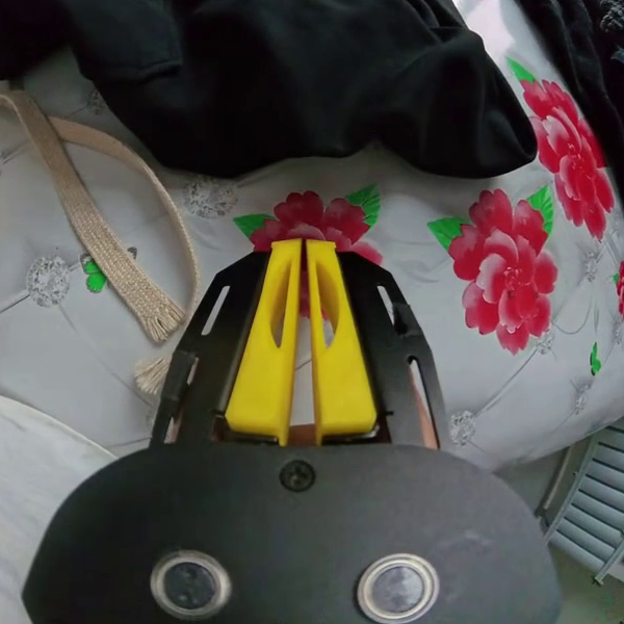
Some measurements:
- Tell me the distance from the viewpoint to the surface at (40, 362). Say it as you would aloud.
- Six inches.
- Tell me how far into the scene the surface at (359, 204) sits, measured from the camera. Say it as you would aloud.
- Eight inches.
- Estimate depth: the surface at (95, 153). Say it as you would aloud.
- Six inches.
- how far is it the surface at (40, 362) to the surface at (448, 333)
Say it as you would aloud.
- Twelve inches.
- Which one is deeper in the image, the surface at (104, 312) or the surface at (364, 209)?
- The surface at (364, 209).
